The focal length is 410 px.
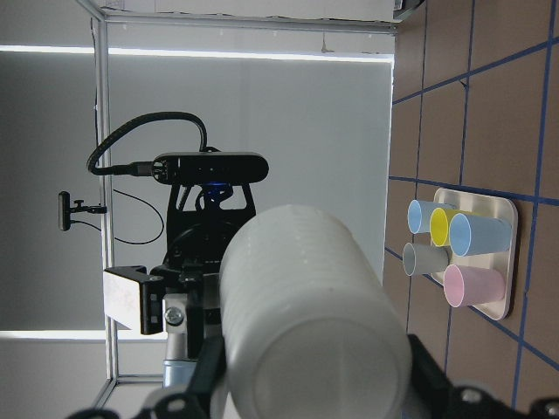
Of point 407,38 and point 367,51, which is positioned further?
point 367,51

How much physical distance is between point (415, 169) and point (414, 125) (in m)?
0.122

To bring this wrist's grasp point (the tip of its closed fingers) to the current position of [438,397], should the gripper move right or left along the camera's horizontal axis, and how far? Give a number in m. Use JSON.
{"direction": "right", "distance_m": 0.032}

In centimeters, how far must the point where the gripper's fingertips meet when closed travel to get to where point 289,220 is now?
5.7

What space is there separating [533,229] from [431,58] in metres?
0.542

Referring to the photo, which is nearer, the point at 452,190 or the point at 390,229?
the point at 452,190

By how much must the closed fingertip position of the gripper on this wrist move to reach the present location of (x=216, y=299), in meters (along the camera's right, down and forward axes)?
(-0.056, 0.003, 0.115)

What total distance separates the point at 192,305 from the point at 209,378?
0.146 m

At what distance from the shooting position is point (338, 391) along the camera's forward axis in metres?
0.127

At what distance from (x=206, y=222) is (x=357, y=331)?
0.215 metres

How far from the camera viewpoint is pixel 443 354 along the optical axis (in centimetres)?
94.9

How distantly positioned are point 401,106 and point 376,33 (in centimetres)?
28.7

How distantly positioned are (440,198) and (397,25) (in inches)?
23.97

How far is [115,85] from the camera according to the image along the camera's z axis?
1.347 meters

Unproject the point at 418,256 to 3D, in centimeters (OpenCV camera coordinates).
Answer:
(30.5, 10.0, 89.5)

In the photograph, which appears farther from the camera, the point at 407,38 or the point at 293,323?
the point at 407,38

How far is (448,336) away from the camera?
0.922m

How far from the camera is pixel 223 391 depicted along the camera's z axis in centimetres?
13.9

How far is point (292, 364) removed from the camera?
12.6 cm

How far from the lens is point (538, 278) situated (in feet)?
2.072

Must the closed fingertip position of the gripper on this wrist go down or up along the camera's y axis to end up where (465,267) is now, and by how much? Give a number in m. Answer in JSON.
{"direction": "down", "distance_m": 0.043}

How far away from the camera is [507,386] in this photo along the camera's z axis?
27.81 inches

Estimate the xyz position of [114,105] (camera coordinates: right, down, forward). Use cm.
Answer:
(-55.5, -35.4, 135.5)

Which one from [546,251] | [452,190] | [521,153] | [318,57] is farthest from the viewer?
[318,57]

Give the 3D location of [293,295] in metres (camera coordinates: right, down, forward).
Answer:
(0.004, 0.026, 0.126)

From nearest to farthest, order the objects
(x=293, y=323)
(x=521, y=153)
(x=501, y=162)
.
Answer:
(x=293, y=323) → (x=521, y=153) → (x=501, y=162)

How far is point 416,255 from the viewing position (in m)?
0.897
